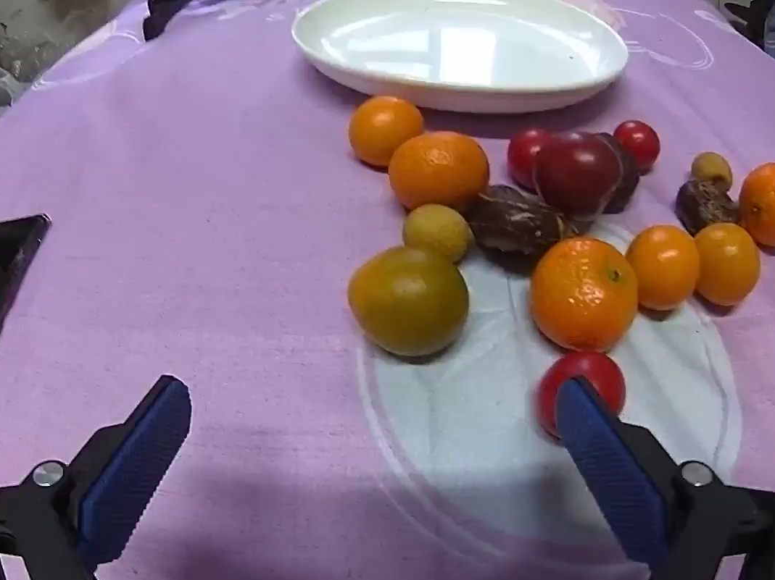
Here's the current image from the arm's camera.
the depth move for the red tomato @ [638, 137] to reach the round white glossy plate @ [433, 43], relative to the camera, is farther
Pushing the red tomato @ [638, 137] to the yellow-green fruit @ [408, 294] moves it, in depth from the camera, closer
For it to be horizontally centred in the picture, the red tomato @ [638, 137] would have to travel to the left.
